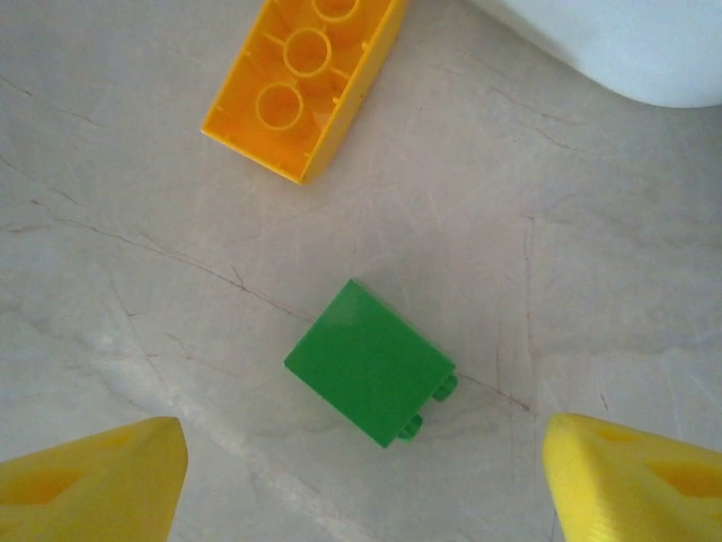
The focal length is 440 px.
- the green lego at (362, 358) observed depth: 12 centimeters
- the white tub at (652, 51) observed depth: 10 centimeters
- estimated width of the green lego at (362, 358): 4 centimeters
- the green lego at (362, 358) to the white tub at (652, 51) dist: 10 centimeters
